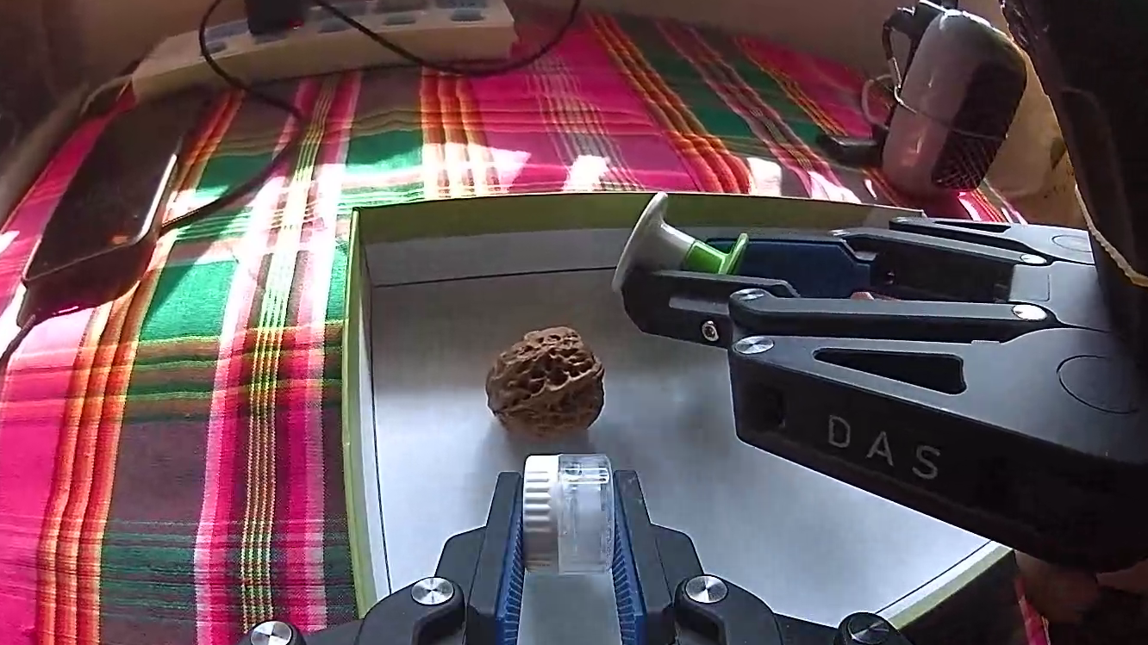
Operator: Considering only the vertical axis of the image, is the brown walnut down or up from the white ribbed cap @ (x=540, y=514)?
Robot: Up
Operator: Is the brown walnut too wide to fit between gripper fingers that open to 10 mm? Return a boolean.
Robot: True
